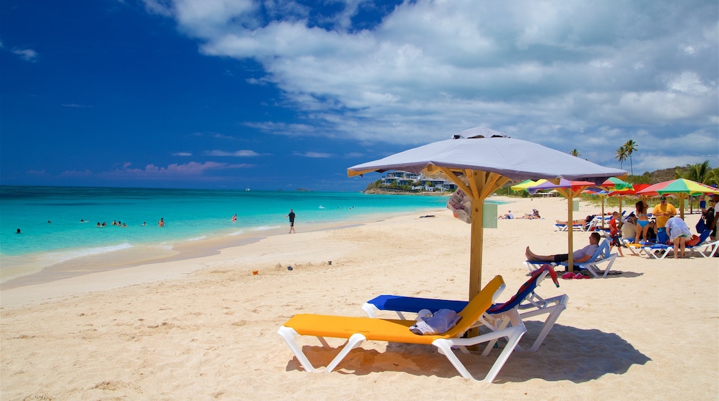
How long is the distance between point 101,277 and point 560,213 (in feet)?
92.3

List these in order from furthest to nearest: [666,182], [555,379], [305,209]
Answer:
1. [305,209]
2. [666,182]
3. [555,379]

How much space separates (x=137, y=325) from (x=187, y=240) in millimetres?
13494

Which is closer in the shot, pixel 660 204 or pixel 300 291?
pixel 300 291

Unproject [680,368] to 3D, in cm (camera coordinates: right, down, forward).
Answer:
(285, 149, 374)

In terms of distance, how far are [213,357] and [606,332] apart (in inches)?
171

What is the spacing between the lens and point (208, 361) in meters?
4.19

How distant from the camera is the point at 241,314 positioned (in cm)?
589

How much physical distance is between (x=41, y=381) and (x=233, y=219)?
25504 mm

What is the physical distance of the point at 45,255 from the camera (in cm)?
1370

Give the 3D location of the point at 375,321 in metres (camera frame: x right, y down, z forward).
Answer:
(0.16, 1.20, 4.17)

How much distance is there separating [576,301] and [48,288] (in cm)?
991

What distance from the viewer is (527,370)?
3.80 meters

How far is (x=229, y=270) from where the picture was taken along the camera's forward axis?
10.2m

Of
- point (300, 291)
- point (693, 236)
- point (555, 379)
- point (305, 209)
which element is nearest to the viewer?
point (555, 379)

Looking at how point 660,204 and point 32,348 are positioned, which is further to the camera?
point 660,204

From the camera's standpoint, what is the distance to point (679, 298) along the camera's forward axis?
6113mm

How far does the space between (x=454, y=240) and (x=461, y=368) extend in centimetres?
1216

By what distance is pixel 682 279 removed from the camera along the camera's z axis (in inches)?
292

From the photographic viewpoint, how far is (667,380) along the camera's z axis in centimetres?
350

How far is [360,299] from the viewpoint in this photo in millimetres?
6559

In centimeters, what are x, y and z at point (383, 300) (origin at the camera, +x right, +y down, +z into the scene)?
(27, 115, 484)
